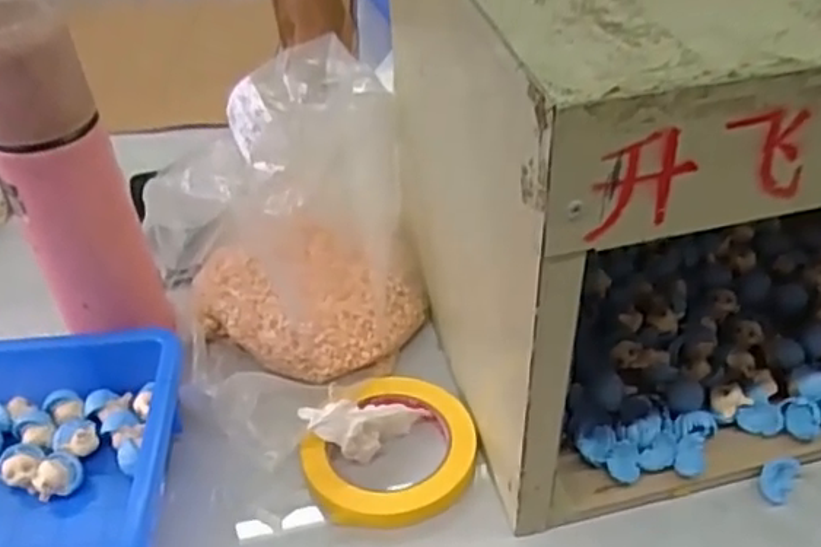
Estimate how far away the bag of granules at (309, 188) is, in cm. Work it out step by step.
Endpoints: (326, 35), (326, 383)
Real span ≈ 23.9 cm
Span in the image = 383 − 35 = 348 px
Focal length ≈ 820 px
Depth = focal length × real span ÷ span in the image = 820 × 23.9 ÷ 348 = 56.3 cm
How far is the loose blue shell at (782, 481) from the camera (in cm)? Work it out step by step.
Endpoints: (779, 458), (779, 505)
Real span ≈ 2.9 cm
Span in the image = 505 − 458 = 47 px
Depth = focal length × real span ÷ span in the image = 820 × 2.9 ÷ 47 = 50.6 cm
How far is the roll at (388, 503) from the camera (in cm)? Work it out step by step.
Endpoints: (298, 449), (478, 449)
Real span ≈ 11.5 cm
Span in the image = 478 − 298 = 180 px
Depth = focal length × real span ÷ span in the image = 820 × 11.5 ÷ 180 = 52.4 cm
